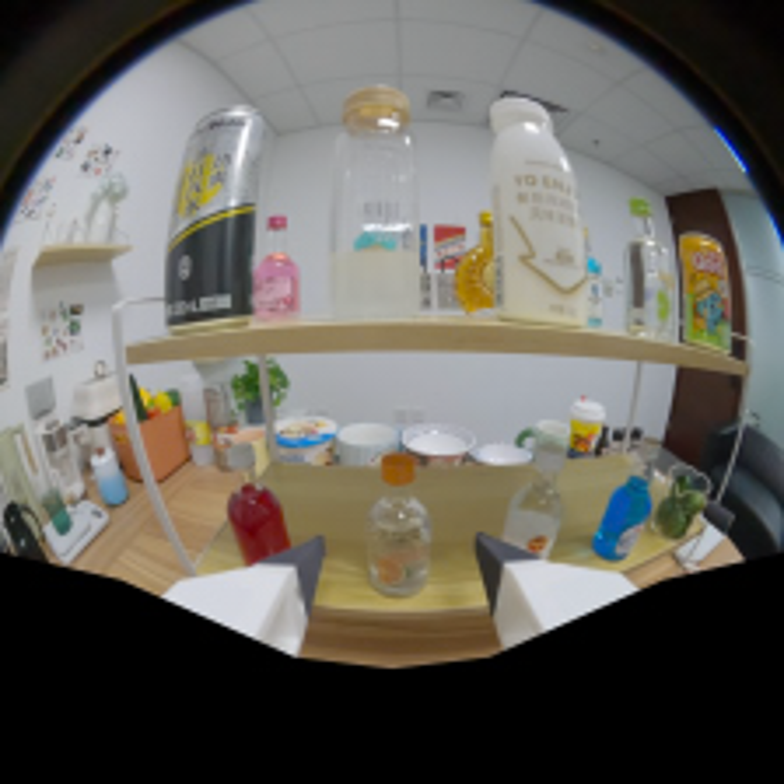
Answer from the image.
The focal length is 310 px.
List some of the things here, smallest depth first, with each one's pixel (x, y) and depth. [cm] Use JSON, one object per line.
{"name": "black and silver can", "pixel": [211, 225], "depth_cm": 11.5}
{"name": "white milk bottle", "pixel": [537, 229], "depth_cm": 11.7}
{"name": "clear glass bottle", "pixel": [376, 204], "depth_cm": 11.9}
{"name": "clear bottle with orange cap", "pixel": [397, 523], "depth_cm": 15.4}
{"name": "blue bottle", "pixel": [628, 509], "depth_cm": 15.7}
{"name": "clear glass bottle", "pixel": [533, 516], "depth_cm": 16.0}
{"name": "red liquid bottle", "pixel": [257, 523], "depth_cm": 16.4}
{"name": "clear glass bottle", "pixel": [593, 271], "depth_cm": 21.1}
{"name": "yellow glass bottle", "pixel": [474, 274], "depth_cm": 22.9}
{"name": "pink bottle", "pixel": [278, 278], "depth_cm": 23.0}
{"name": "white bowl", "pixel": [488, 453], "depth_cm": 67.2}

